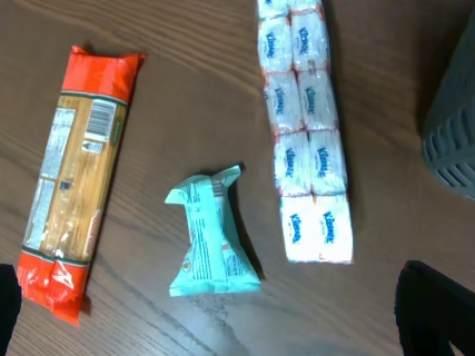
[request] If we cropped this photo down to only its right half, would the orange pasta packet at (97,89) still be in it?
[A] yes [B] no
[reply] B
[request] A robot computes the horizontal offset from the orange pasta packet at (97,89) to the teal packet at (216,270) in image pixels, with x increasing rightward. Is that offset positive or negative?
[A] positive [B] negative
[reply] A
[request] If you index the photo as a matrix with rows counted from the top, does the teal packet at (216,270) sit in an earlier row than the orange pasta packet at (97,89)?
[A] yes [B] no
[reply] B
